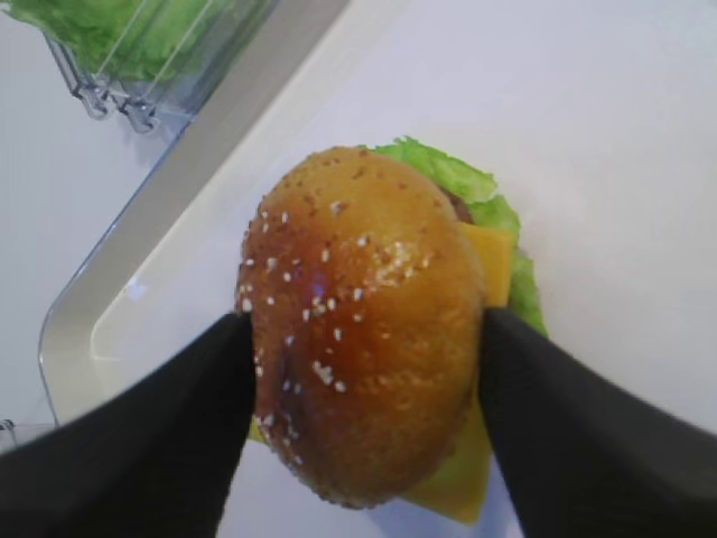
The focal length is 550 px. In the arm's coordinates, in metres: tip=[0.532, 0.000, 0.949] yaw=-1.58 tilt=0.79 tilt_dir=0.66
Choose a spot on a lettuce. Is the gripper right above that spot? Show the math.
Lettuce: at (477, 192)
Going straight down, the gripper lands at: (364, 370)
Error right in the picture ≈ 0.011 m
Error up in the picture ≈ 0.054 m
Picture right, in the arm's axes = (cos(yaw), sin(yaw)) = (cos(-1.58), sin(-1.58)) = (-0.009, -1.000)
Picture up, in the arm's axes = (-sin(yaw), cos(yaw)) = (1.000, -0.009)
Move = error right × picture right + error up × picture up = 0.011 × (-0.009, -1.000) + 0.054 × (1.000, -0.009) = (0.054, -0.011) m
New position = tip + move = (0.532, 0.000) + (0.054, -0.011) = (0.586, -0.011) m
Length of the move = √(0.054² + (-0.011)²) = 0.055 m
Lined up (within 0.02 m)? 0.055 ≥ 0.02, so no
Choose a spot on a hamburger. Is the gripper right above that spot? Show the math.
Hamburger: at (362, 325)
Going straight down, the gripper lands at: (364, 370)
Error right in the picture ≈ 0.008 m
Error up in the picture ≈ 0.009 m
Picture right, in the arm's axes = (cos(yaw), sin(yaw)) = (cos(-1.58), sin(-1.58)) = (-0.009, -1.000)
Picture up, in the arm's axes = (-sin(yaw), cos(yaw)) = (1.000, -0.009)
Move = error right × picture right + error up × picture up = 0.008 × (-0.009, -1.000) + 0.009 × (1.000, -0.009) = (0.009, -0.008) m
New position = tip + move = (0.532, 0.000) + (0.009, -0.008) = (0.541, -0.008) m
Length of the move = √(0.009² + (-0.008)²) = 0.012 m
Lined up (within 0.02 m)? 0.012 < 0.02, so yes
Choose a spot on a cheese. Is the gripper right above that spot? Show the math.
Cheese: at (466, 471)
Going straight down, the gripper lands at: (364, 370)
Error right in the picture ≈ 0.007 m
Error up in the picture ≈ -0.026 m
Picture right, in the arm's axes = (cos(yaw), sin(yaw)) = (cos(-1.58), sin(-1.58)) = (-0.009, -1.000)
Picture up, in the arm's axes = (-sin(yaw), cos(yaw)) = (1.000, -0.009)
Move = error right × picture right + error up × picture up = 0.007 × (-0.009, -1.000) + (-0.026) × (1.000, -0.009) = (-0.026, -0.007) m
New position = tip + move = (0.532, 0.000) + (-0.026, -0.007) = (0.506, -0.007) m
Length of the move = √((-0.026)² + (-0.007)²) = 0.027 m
Lined up (within 0.02 m)? 0.027 ≥ 0.02, so no
